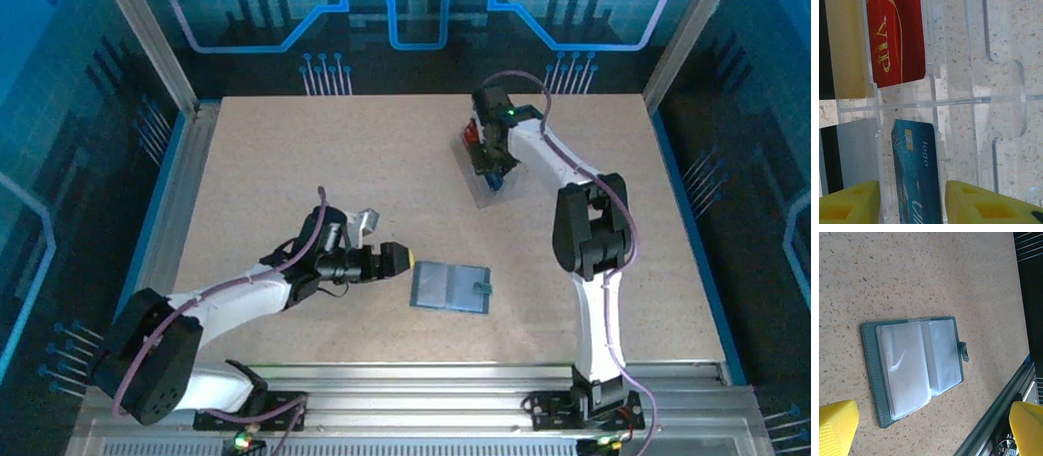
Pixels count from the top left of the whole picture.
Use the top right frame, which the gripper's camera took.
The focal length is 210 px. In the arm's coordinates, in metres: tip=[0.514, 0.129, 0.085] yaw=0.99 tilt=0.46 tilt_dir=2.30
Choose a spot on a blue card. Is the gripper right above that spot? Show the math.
Blue card: at (916, 175)
Going straight down, the gripper lands at: (908, 179)
Gap right in the picture ≈ 0.004 m
Gap up in the picture ≈ 0.004 m
Picture right, in the arm's axes = (cos(yaw), sin(yaw)) = (cos(0.99), sin(0.99)) = (0.549, 0.836)
Picture up, in the arm's axes = (-sin(yaw), cos(yaw)) = (-0.836, 0.549)
Move = gap right * picture right + gap up * picture up = 0.004 * (0.549, 0.836) + 0.004 * (-0.836, 0.549) = (-0.001, 0.006) m
Goal = tip + move = (0.514, 0.129) + (-0.001, 0.006) = (0.513, 0.135) m
Distance to move = sqrt((-0.001)^2 + 0.006^2) = 0.006 m
Lined up (within 0.02 m)? 0.006 < 0.02, so yes
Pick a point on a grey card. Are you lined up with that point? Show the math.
Grey card: at (845, 159)
Going straight down, the gripper lands at: (908, 179)
Gap right in the picture ≈ -0.036 m
Gap up in the picture ≈ 0.007 m
Picture right, in the arm's axes = (cos(yaw), sin(yaw)) = (cos(0.99), sin(0.99)) = (0.549, 0.836)
Picture up, in the arm's axes = (-sin(yaw), cos(yaw)) = (-0.836, 0.549)
Move = gap right * picture right + gap up * picture up = -0.036 * (0.549, 0.836) + 0.007 * (-0.836, 0.549) = (-0.026, -0.026) m
Goal = tip + move = (0.514, 0.129) + (-0.026, -0.026) = (0.488, 0.103) m
Distance to move = sqrt((-0.026)^2 + (-0.026)^2) = 0.037 m
Lined up (within 0.02 m)? 0.037 >= 0.02, so no
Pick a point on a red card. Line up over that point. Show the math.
Red card: at (898, 35)
Going straight down, the gripper lands at: (908, 179)
Gap right in the picture ≈ -0.004 m
Gap up in the picture ≈ 0.072 m
Picture right, in the arm's axes = (cos(yaw), sin(yaw)) = (cos(0.99), sin(0.99)) = (0.549, 0.836)
Picture up, in the arm's axes = (-sin(yaw), cos(yaw)) = (-0.836, 0.549)
Move = gap right * picture right + gap up * picture up = -0.004 * (0.549, 0.836) + 0.072 * (-0.836, 0.549) = (-0.062, 0.036) m
Goal = tip + move = (0.514, 0.129) + (-0.062, 0.036) = (0.452, 0.165) m
Distance to move = sqrt((-0.062)^2 + 0.036^2) = 0.072 m
Lined up to begin with (within 0.02 m)? 0.072 >= 0.02, so no
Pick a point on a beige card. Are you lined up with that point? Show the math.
Beige card: at (835, 43)
Going straight down, the gripper lands at: (908, 179)
Gap right in the picture ≈ -0.040 m
Gap up in the picture ≈ 0.076 m
Picture right, in the arm's axes = (cos(yaw), sin(yaw)) = (cos(0.99), sin(0.99)) = (0.549, 0.836)
Picture up, in the arm's axes = (-sin(yaw), cos(yaw)) = (-0.836, 0.549)
Move = gap right * picture right + gap up * picture up = -0.040 * (0.549, 0.836) + 0.076 * (-0.836, 0.549) = (-0.085, 0.008) m
Goal = tip + move = (0.514, 0.129) + (-0.085, 0.008) = (0.429, 0.137) m
Distance to move = sqrt((-0.085)^2 + 0.008^2) = 0.085 m
Lined up (within 0.02 m)? 0.085 >= 0.02, so no
